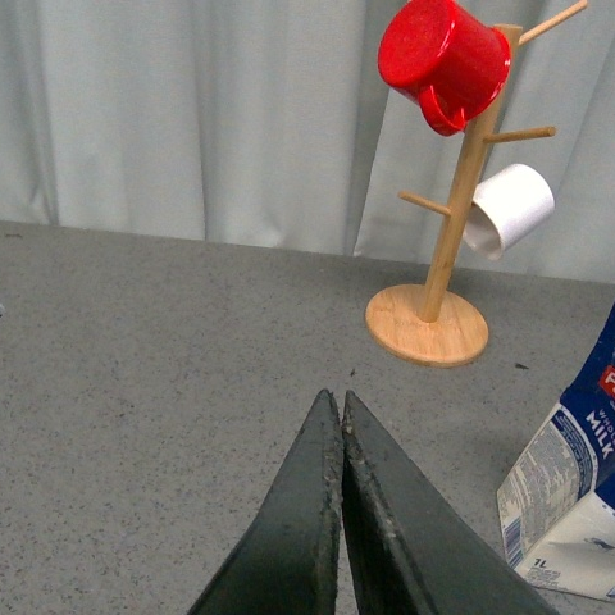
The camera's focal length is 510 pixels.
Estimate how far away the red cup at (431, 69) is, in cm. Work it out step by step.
Actual span ~ 6.8 cm
Edge pixels: (406, 95), (479, 22)
Span in pixels = sqrt((479 - 406)**2 + (95 - 22)**2) = 103 px
Distance = focal length * actual span / span in pixels = 510 * 6.8 / 103 = 33.7 cm
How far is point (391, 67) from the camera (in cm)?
36.7
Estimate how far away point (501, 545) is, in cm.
36.6
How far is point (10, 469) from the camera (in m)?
0.387
